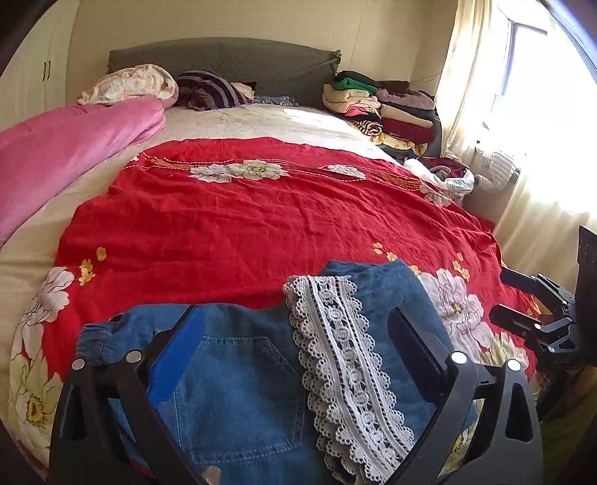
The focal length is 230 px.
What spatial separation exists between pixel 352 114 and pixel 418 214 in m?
1.386

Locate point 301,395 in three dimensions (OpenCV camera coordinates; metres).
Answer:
(0.004, 0.116, 0.151)

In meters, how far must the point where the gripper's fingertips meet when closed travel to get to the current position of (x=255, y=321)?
0.073

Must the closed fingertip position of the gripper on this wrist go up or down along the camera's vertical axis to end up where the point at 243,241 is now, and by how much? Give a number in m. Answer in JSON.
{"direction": "up", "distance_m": 0.041}

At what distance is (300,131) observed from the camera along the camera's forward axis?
889 millimetres

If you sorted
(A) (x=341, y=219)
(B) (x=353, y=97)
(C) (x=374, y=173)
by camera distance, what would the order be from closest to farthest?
1. (A) (x=341, y=219)
2. (C) (x=374, y=173)
3. (B) (x=353, y=97)

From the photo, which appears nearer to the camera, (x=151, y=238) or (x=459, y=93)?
(x=151, y=238)

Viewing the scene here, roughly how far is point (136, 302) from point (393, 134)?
1.882 m

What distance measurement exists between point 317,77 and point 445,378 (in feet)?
7.209

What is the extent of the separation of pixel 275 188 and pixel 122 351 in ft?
1.142

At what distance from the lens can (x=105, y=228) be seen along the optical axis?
23.3 cm

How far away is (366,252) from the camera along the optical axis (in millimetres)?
317

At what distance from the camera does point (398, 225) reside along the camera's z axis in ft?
1.343

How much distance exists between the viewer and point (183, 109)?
1.086 m

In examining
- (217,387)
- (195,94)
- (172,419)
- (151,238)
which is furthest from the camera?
(195,94)

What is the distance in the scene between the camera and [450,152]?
1407mm

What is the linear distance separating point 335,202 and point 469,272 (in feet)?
0.940

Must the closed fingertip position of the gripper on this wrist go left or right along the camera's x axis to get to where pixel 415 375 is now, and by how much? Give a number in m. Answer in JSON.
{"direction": "right", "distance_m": 0.049}

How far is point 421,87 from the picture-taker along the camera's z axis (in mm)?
1630

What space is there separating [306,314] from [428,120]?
2.017m

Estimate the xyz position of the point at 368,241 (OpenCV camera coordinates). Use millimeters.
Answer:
(112, -7, 346)

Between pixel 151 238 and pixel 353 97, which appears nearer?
pixel 151 238

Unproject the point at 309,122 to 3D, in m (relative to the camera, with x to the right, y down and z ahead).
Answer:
(0.068, -0.649, 1.085)

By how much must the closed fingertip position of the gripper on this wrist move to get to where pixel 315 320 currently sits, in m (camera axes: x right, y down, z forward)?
(0.016, 0.028, 0.056)

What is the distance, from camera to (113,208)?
9.91 inches

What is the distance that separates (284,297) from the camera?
236 millimetres

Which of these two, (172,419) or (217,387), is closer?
(172,419)
